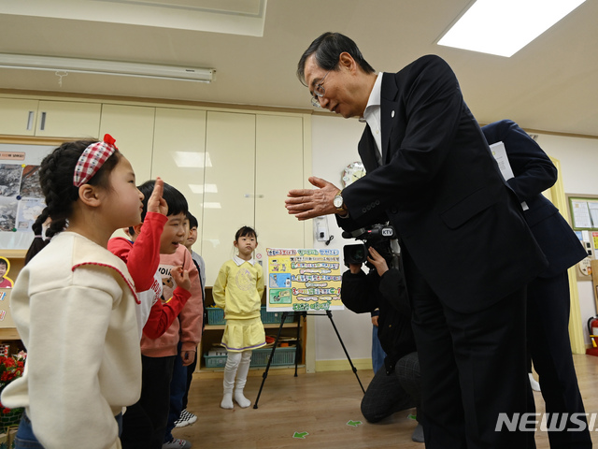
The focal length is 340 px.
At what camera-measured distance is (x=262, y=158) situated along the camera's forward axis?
135 inches

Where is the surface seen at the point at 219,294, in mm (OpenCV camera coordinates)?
(-632, 551, 2654)

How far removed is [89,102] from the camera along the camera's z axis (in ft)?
10.7

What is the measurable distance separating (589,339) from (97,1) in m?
5.80

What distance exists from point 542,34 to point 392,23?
1.17m

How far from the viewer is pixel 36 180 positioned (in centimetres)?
308

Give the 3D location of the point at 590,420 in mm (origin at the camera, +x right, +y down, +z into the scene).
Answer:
(1588, 1069, 1831)

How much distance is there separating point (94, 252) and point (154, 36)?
8.16ft

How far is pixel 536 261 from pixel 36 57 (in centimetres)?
358

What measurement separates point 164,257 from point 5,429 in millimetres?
1062

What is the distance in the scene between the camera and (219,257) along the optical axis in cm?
317

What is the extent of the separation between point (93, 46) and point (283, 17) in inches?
59.9

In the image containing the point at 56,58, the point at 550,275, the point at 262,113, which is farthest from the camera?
the point at 262,113

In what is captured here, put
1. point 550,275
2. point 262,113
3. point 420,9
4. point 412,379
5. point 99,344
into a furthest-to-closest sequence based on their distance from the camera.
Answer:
point 262,113
point 420,9
point 412,379
point 550,275
point 99,344

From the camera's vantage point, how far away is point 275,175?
11.2 feet

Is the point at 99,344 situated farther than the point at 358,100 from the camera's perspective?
No

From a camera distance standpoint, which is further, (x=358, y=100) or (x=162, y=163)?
(x=162, y=163)

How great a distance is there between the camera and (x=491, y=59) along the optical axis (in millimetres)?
2833

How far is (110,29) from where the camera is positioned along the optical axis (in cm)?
244

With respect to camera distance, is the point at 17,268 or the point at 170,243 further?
the point at 17,268

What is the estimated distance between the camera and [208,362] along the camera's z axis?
2.98m

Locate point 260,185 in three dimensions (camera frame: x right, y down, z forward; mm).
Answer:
(-390, -389, 3375)

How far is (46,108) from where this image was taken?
3195mm
